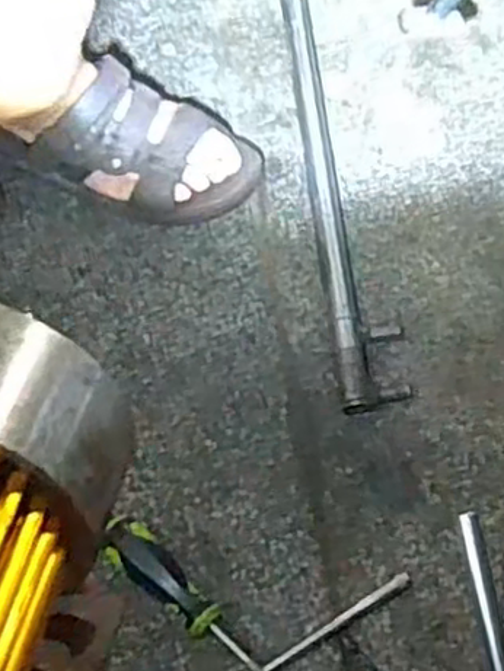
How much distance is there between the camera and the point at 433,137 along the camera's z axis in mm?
831

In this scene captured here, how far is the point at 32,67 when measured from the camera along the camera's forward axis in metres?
0.519

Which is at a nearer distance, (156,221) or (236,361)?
(236,361)

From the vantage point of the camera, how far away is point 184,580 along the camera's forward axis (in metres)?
0.643

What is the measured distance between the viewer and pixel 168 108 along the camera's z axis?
80.8 centimetres

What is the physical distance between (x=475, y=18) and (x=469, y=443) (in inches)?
17.42

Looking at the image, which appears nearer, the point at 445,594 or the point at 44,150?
the point at 445,594

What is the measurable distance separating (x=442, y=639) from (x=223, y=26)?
621 millimetres

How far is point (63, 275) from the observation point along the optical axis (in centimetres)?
79.2

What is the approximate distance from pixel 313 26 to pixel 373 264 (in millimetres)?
271

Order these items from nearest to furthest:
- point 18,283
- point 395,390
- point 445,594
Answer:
point 445,594, point 395,390, point 18,283

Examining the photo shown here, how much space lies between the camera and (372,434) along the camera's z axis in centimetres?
69.6

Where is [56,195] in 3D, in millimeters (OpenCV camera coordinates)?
(-169, -120, 836)

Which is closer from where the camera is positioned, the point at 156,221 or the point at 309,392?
the point at 309,392

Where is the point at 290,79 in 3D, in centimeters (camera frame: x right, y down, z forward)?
(3.9, -23.8, 87.6)

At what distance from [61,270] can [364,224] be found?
0.261 m

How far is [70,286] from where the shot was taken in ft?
2.581

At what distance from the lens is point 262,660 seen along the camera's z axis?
62.4cm

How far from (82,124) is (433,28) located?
1.019 feet

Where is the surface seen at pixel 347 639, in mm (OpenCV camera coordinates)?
(68, 220, 628)

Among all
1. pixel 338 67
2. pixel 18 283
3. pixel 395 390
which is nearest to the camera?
pixel 395 390

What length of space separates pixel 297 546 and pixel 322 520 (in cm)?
2.7

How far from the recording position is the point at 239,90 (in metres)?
0.880
